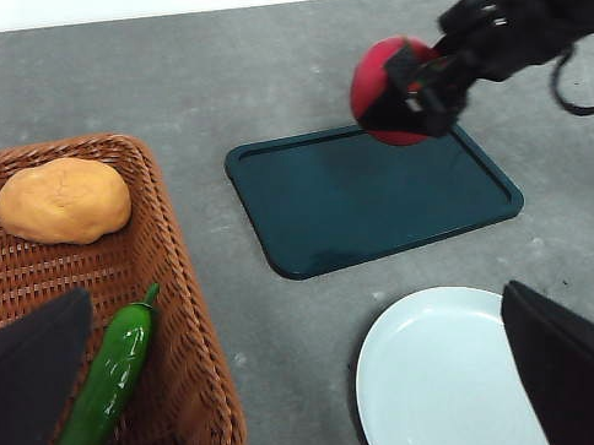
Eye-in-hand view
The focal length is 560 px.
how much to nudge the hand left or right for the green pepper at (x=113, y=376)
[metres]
left by 0.115
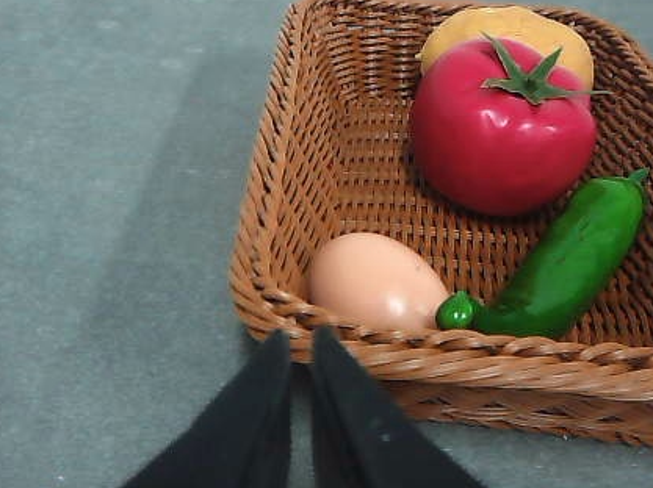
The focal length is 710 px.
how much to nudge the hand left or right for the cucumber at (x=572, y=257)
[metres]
right by 0.103
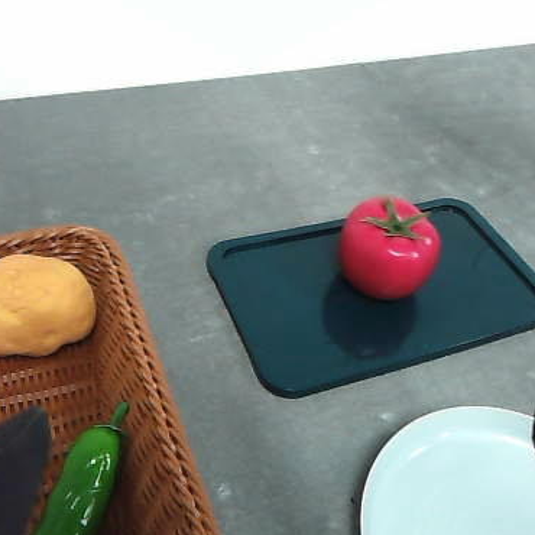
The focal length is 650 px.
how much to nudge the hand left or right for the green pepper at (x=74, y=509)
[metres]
left by 0.116
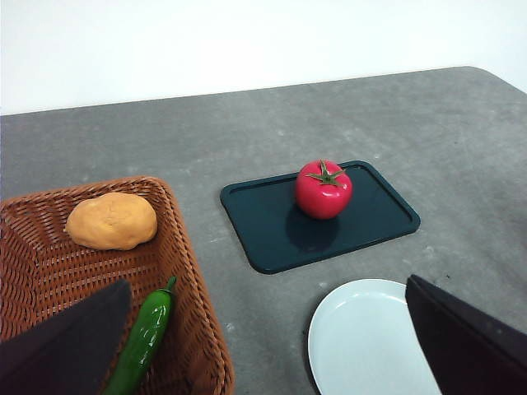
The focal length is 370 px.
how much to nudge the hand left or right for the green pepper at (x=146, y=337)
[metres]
left by 0.114
